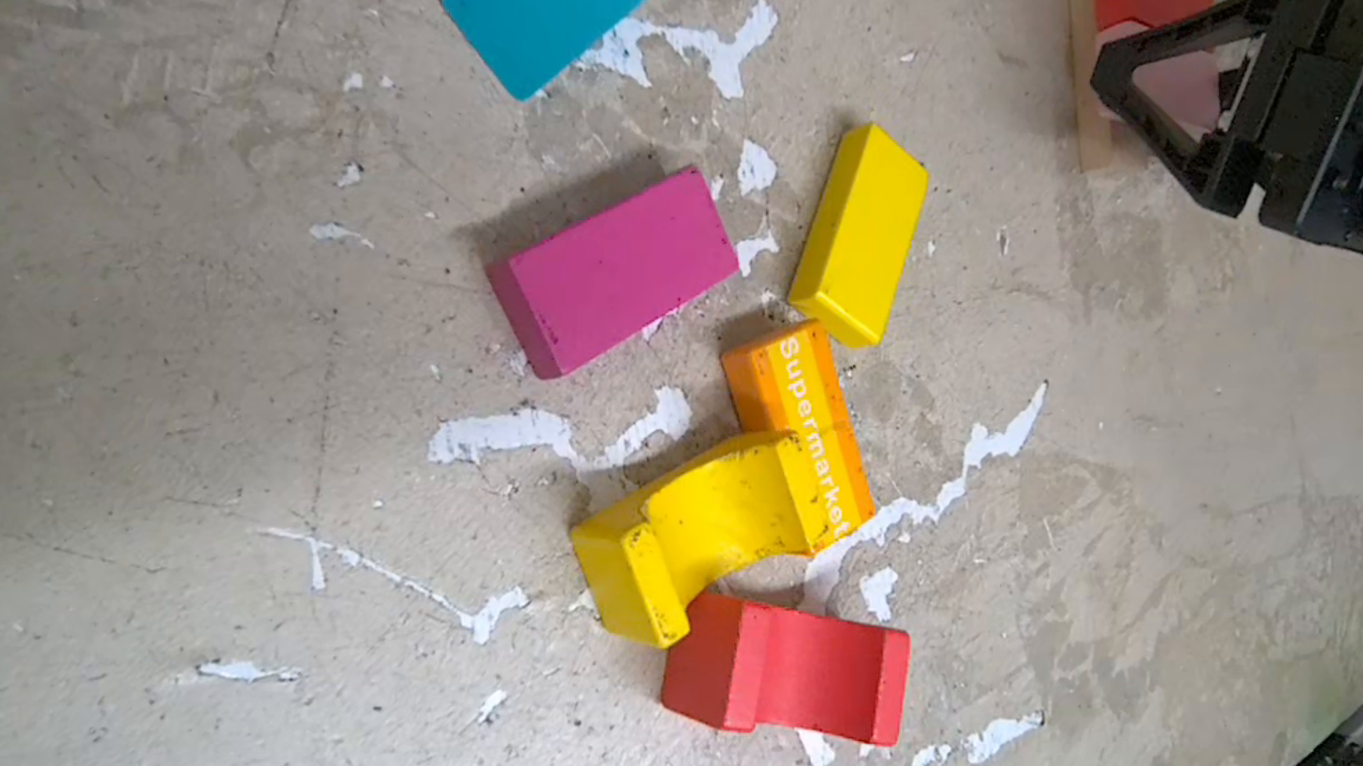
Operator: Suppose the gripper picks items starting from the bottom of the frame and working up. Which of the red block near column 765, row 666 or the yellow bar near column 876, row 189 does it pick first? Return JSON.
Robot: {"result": "the red block"}
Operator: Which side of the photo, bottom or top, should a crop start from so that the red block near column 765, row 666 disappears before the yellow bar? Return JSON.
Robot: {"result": "bottom"}
